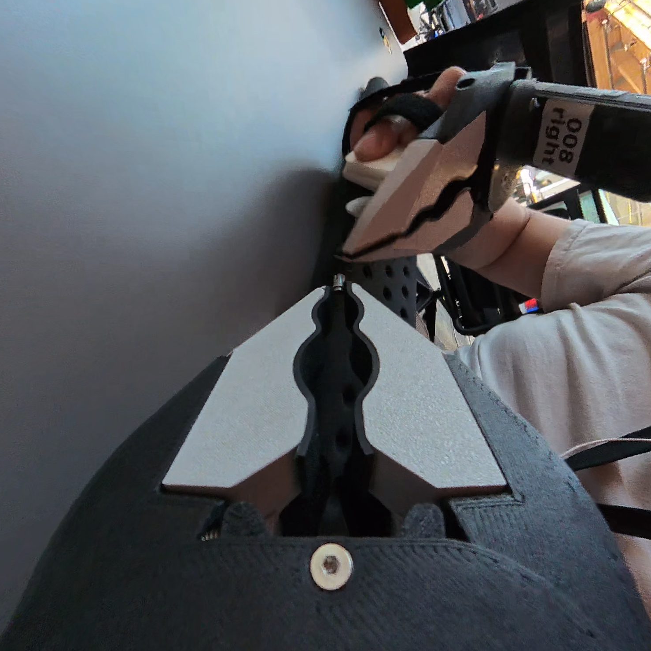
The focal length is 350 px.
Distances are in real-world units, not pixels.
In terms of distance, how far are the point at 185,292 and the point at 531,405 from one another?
251mm

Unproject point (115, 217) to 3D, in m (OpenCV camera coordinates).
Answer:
(-0.073, -0.038, 0.127)

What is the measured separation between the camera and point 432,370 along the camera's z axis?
89 mm

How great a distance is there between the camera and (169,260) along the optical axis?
14.0 centimetres

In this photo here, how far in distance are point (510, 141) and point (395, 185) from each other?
0.309 feet

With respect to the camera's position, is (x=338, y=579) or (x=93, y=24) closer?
(x=338, y=579)

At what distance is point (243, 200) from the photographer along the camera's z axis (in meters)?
0.181

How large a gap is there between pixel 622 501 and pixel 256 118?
316 millimetres

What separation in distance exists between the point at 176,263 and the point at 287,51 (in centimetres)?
21.5

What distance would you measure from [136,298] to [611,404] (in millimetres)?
292

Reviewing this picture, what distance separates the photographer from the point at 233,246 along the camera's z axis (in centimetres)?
16.8

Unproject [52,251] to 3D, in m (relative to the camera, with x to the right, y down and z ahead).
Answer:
(-0.081, -0.022, 0.110)

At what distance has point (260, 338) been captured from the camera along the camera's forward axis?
104 millimetres

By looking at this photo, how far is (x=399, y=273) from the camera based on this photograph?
26.0cm

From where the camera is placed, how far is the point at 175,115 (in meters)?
0.160

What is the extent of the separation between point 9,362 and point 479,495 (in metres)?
0.116

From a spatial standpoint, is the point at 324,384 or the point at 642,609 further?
the point at 324,384

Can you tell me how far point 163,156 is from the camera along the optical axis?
14.9cm

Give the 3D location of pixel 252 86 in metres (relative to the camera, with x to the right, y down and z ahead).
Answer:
(-0.043, -0.143, 0.212)

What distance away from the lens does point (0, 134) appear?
4.20 inches
